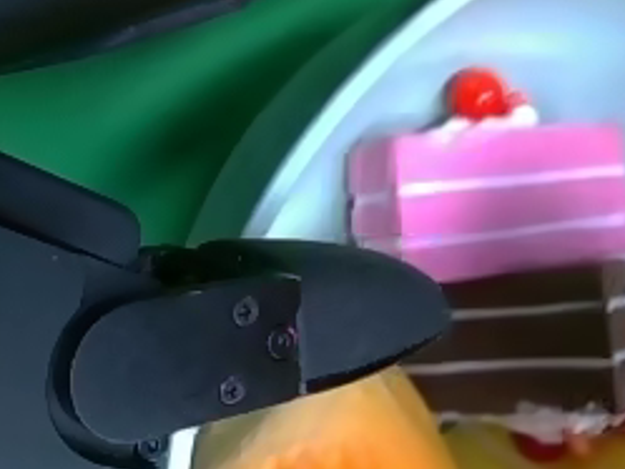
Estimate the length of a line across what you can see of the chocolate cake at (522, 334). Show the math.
Actual span ≈ 3.1 cm
Edges: (519, 271), (527, 409)
Span in pixels = √((527 − 519)² + (409 − 271)²) = 138 px
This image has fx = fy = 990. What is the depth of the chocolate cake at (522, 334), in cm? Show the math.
Distance from the camera = focal length × actual span / span in pixels = 990 × 3.1 / 138 = 22.2 cm
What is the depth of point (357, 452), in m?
0.161
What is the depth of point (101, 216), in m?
0.124
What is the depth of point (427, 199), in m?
0.223
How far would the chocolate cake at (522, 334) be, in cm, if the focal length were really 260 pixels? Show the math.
Distance from the camera = focal length × actual span / span in pixels = 260 × 3.1 / 138 = 5.8 cm
